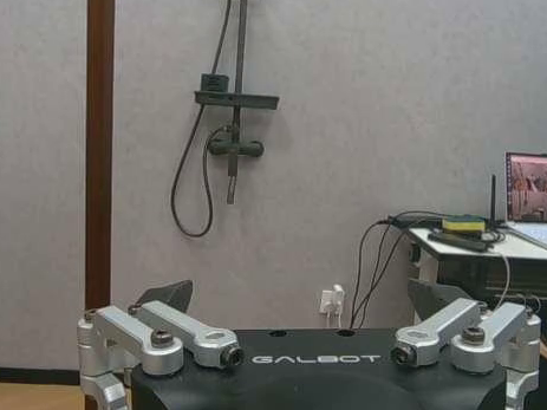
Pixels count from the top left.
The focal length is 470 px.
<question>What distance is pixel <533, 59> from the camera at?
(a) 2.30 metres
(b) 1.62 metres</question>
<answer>(b) 1.62 metres</answer>
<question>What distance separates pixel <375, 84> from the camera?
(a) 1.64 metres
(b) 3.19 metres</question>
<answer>(a) 1.64 metres</answer>
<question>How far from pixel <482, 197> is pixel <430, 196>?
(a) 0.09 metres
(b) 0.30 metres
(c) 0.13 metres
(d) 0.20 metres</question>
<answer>(d) 0.20 metres</answer>
